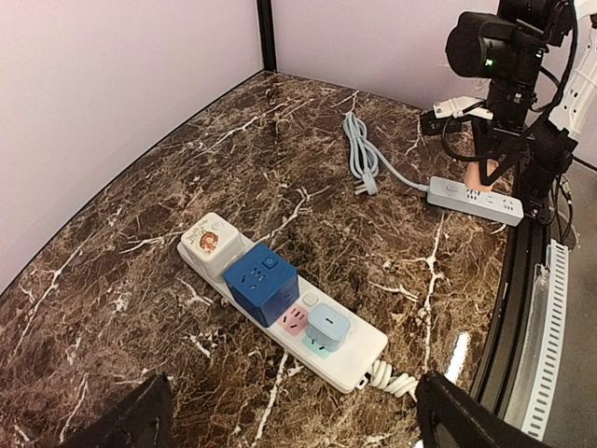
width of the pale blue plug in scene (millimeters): 44
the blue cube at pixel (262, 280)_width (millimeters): 77
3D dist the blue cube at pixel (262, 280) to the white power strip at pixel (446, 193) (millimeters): 333
